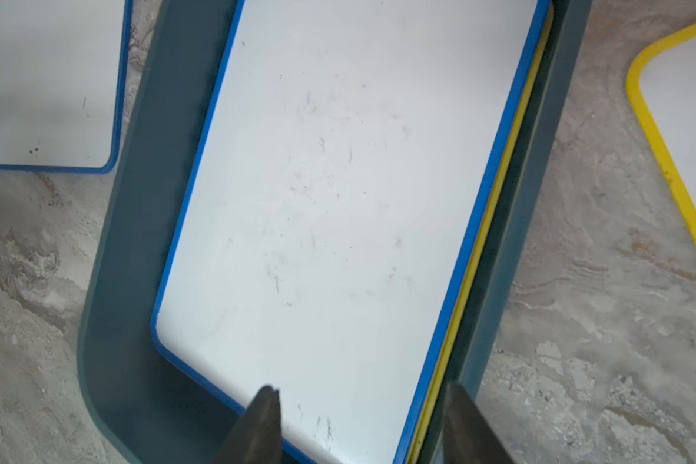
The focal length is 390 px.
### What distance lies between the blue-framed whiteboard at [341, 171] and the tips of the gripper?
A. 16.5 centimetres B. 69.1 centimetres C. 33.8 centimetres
A

